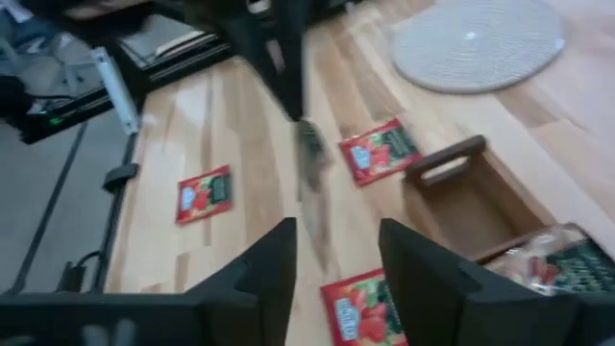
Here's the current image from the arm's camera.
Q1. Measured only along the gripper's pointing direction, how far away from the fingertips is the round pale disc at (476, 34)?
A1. Roughly 342 millimetres ahead of the tips.

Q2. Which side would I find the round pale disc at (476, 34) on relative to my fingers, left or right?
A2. Right for the round pale disc at (476, 34).

